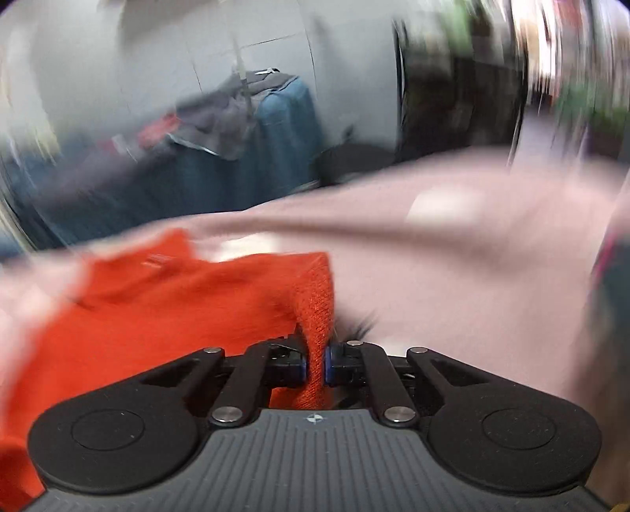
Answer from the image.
### is point (445, 193) closer than 380 mm to the camera
(A) Yes (B) No
(A)

### camera to point (487, 56) distance pls
(A) 551 mm (B) 1031 mm (C) 295 mm
(A)

### Which has the larger distance to the camera, point (491, 414) or point (519, 112)?
(A) point (491, 414) (B) point (519, 112)
(B)

### How far away from the viewer does point (182, 329) sit?
(A) 196 mm (B) 370 mm
(A)

### Where along the depth axis is point (472, 135), counting from the camera?
(A) 395 mm (B) 716 mm (C) 2345 mm (D) 1295 mm
(B)

